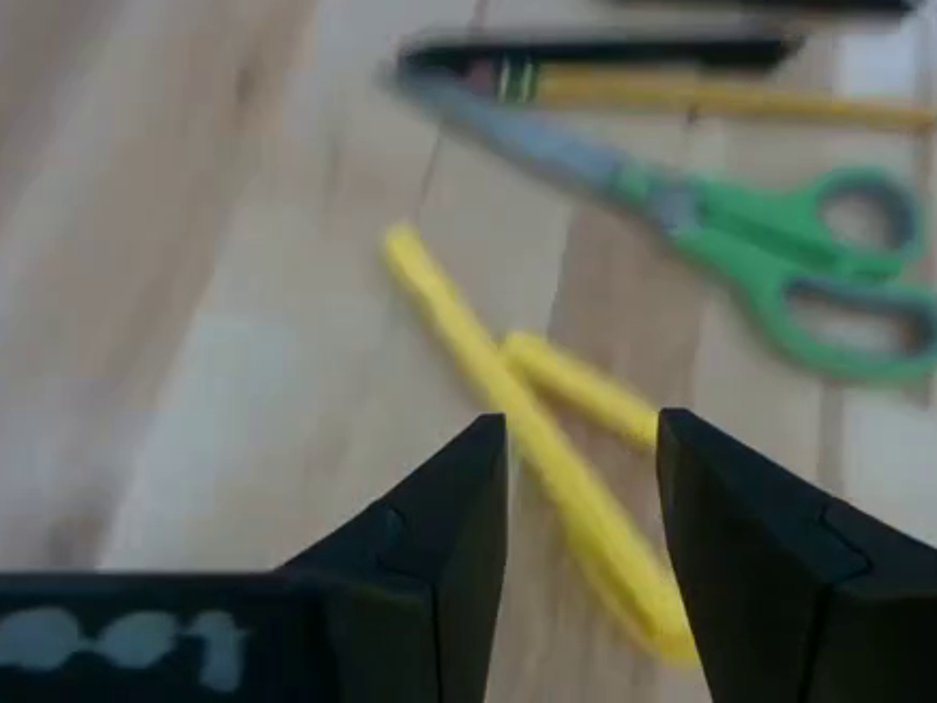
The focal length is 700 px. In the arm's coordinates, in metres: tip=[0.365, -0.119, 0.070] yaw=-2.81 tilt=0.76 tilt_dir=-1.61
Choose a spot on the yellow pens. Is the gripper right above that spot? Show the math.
Yellow pens: at (522, 408)
Where the gripper would land: (472, 494)
Offset right in the image ≈ 0.010 m
Offset up in the image ≈ 0.021 m
Image right, in the arm's axes = (cos(yaw), sin(yaw)) = (cos(-2.81), sin(-2.81)) = (-0.946, -0.326)
Image up, in the arm's axes = (-sin(yaw), cos(yaw)) = (0.326, -0.946)
Move = offset right * image right + offset up * image up = 0.010 * (-0.946, -0.326) + 0.021 * (0.326, -0.946) = (-0.003, -0.023) m
Target = tip + move = (0.365, -0.119) + (-0.003, -0.023) = (0.362, -0.142) m
Distance to move = sqrt((-0.003)^2 + (-0.023)^2) = 0.023 m
Lined up (within 0.02 m)? 0.023 >= 0.02, so no
